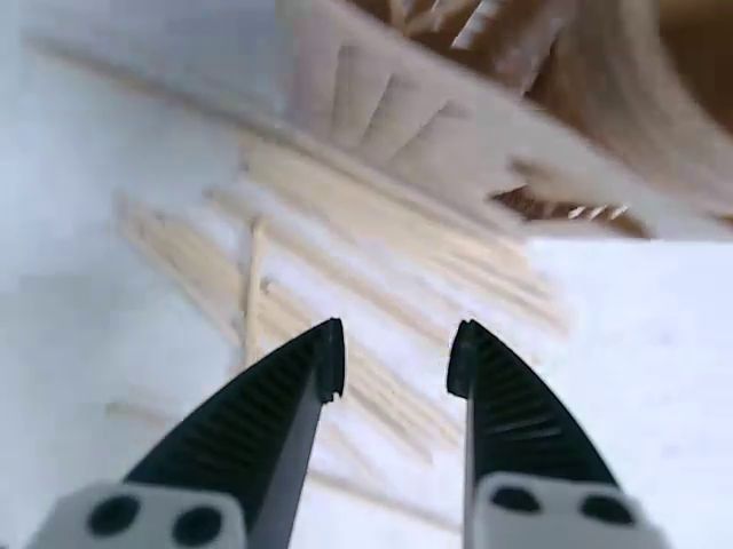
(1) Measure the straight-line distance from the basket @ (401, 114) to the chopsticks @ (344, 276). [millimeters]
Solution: Straight line: 96 millimeters.
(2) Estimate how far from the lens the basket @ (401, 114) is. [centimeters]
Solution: The depth is 18.3 centimeters.
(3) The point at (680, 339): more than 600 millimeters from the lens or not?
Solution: no
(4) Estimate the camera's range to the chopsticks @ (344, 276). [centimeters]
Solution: Roughly 25.6 centimeters from the viewpoint.
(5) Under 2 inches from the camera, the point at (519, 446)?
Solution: no
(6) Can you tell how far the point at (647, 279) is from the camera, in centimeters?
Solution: Estimated at 28.0 centimeters.
